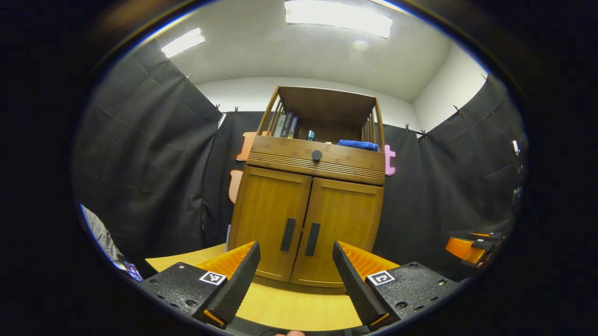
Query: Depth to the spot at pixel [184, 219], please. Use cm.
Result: Somewhere near 81.9 cm.
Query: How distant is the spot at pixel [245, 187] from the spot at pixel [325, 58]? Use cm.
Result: Straight line: 208.1 cm.
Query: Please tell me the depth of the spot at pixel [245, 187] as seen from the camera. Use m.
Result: That's 0.558 m.
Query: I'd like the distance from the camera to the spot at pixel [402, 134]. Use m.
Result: It's roughly 1.046 m from the lens.
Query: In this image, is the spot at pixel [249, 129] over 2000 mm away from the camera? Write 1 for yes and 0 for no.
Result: 0
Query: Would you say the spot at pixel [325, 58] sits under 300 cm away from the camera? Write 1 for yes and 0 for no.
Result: 1
